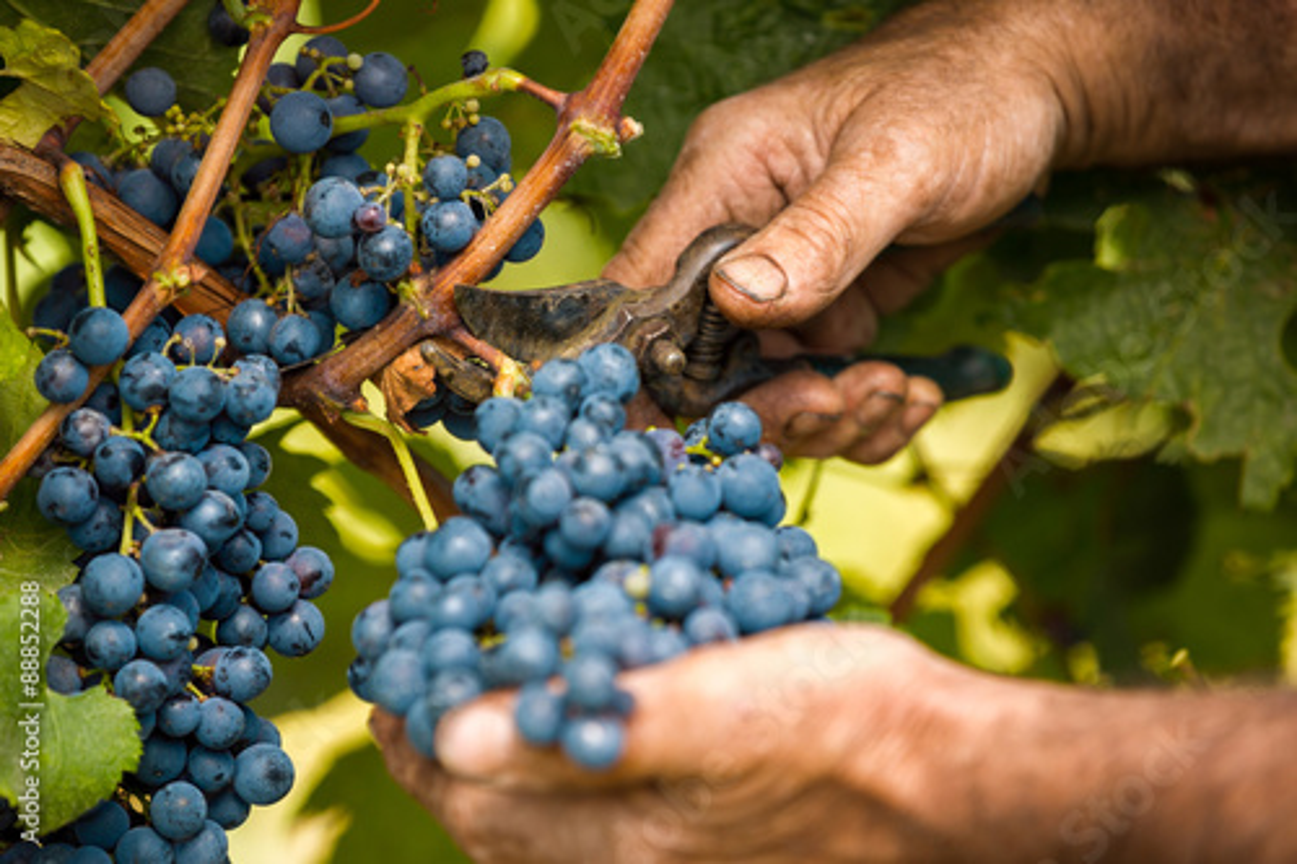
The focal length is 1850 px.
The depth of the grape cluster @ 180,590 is 52 cm.
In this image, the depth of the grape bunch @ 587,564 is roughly 46 cm.
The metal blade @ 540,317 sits 57 cm from the camera.
